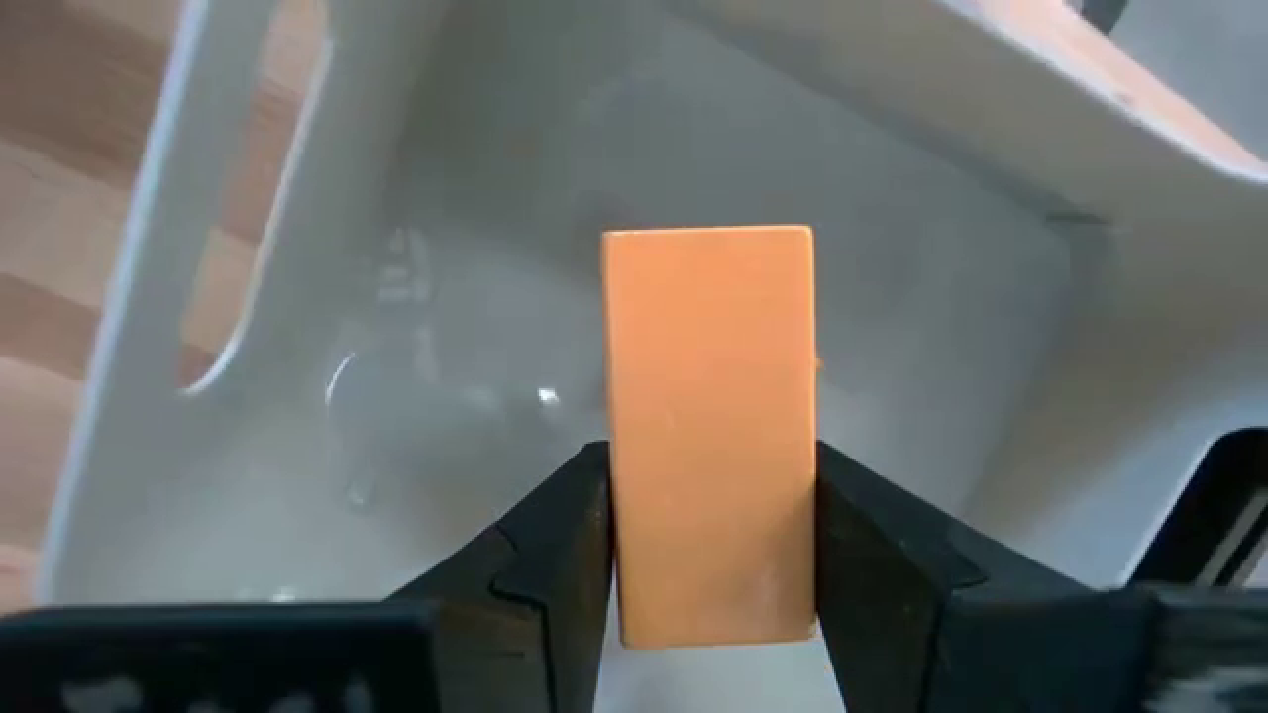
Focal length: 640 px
Input: Could you tell me whether the orange block would fit into a gap 6 centimetres wide? Format: JSON
Output: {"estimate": true}
Input: Give me the longest visible dimension of the orange block. Give it in centimeters. Format: JSON
Output: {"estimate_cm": 5.9}
